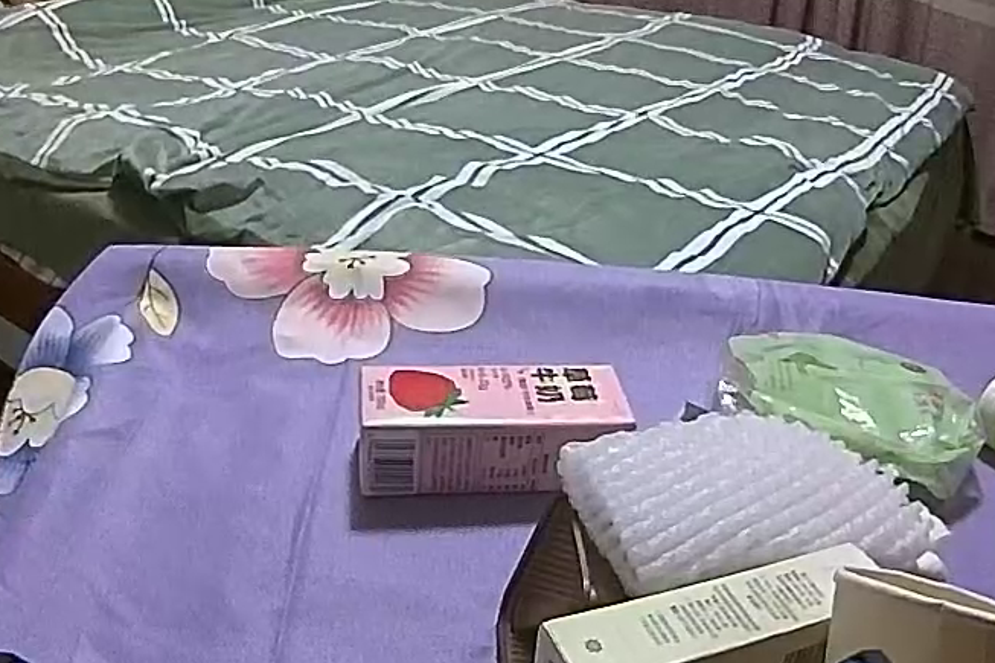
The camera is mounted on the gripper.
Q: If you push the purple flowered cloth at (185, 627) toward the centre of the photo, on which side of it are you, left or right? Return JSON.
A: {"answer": "left"}
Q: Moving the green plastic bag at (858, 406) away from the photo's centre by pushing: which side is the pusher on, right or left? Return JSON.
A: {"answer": "left"}
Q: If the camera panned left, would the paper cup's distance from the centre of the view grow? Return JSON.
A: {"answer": "yes"}
